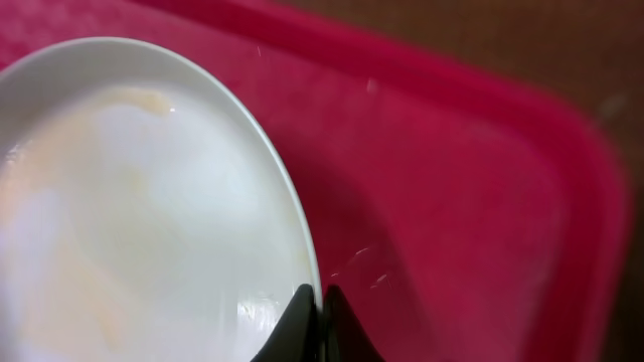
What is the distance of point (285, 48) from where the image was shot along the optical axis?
159 mm

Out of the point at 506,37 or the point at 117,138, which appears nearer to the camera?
the point at 117,138

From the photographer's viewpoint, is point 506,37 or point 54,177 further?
point 506,37

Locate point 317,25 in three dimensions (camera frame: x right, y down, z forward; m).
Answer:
(-0.001, -0.071, 0.149)

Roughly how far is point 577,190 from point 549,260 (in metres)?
0.033

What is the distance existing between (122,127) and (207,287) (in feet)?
0.234

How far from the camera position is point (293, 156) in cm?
15.1

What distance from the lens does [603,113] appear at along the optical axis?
148mm

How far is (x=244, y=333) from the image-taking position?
0.111m

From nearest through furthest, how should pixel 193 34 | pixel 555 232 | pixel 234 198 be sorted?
pixel 234 198 < pixel 555 232 < pixel 193 34

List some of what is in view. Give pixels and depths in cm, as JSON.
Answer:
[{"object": "white plate", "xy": [132, 201], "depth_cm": 12.6}]

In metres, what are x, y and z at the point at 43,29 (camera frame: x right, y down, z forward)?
(-0.143, -0.078, 0.168)

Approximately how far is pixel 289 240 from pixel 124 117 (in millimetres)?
83

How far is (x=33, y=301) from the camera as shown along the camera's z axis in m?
0.131

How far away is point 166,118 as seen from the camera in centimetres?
12.4

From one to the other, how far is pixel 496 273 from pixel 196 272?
12.2cm

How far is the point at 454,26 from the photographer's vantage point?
0.159 metres

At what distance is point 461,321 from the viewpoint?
136 millimetres
